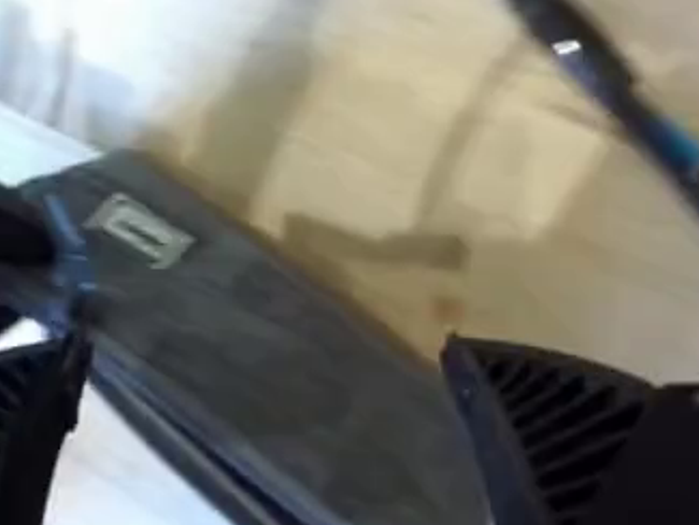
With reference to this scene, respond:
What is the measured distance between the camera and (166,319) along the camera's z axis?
0.893ft

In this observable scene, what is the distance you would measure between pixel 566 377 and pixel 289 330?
0.149m

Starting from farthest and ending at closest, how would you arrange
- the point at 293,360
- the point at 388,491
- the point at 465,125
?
the point at 465,125, the point at 293,360, the point at 388,491

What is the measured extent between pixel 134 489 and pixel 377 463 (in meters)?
0.175

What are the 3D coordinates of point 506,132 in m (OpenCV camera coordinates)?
(0.058, -0.048, 0.306)

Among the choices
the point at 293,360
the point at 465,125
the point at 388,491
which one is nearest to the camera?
the point at 388,491

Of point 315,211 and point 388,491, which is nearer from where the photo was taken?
point 388,491

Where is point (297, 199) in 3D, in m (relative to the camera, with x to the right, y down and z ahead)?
(-0.022, -0.027, 0.333)

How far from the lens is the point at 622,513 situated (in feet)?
0.401

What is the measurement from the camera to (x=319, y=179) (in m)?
0.329

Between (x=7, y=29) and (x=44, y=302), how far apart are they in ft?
0.545

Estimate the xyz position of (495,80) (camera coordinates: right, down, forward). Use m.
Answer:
(0.053, -0.067, 0.304)

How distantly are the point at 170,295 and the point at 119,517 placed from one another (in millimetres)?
168

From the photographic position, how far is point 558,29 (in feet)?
0.952

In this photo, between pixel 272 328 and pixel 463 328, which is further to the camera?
pixel 463 328

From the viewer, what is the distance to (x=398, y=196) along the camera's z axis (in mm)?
321

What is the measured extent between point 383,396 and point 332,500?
5.4cm

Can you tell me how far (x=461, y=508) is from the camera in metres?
0.266

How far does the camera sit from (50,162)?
362mm

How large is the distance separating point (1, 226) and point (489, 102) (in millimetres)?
182

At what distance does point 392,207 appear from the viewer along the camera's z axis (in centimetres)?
32.3

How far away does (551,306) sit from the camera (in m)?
0.314

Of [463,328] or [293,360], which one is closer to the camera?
[293,360]
